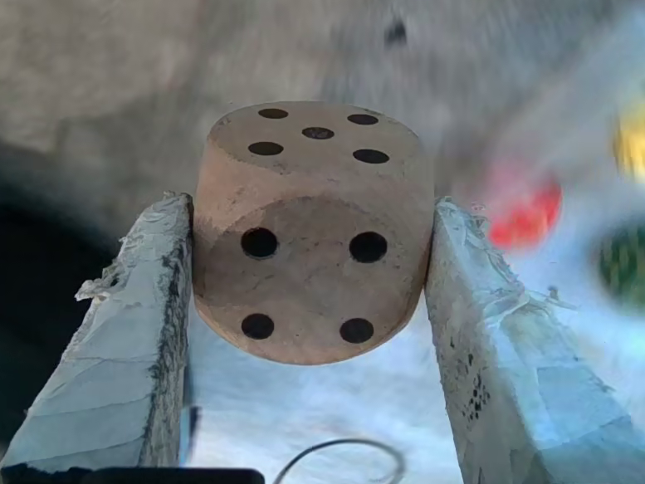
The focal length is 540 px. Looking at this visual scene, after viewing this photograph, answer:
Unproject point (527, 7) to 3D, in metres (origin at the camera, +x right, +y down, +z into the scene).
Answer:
(0.111, -0.128, 0.308)

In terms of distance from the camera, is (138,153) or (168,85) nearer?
(168,85)

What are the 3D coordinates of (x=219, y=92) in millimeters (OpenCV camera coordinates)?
(-73, -104, 371)

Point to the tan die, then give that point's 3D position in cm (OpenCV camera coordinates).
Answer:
(313, 231), at (-0.2, -0.2, 11.0)

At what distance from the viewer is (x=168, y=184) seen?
44.9 centimetres

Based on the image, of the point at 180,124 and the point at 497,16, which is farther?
the point at 180,124

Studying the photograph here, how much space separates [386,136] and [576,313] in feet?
1.45

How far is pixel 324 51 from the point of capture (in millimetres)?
340

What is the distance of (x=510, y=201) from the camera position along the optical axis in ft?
1.18

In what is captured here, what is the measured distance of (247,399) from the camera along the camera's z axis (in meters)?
0.77

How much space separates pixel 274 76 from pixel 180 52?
65 mm

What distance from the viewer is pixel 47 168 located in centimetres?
45.1

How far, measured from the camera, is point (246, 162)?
111 mm

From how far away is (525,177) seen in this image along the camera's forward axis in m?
0.40

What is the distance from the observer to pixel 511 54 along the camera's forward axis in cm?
32.9

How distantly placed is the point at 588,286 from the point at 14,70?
48.9cm

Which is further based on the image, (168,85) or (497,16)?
(168,85)

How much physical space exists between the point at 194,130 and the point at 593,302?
37.1 cm
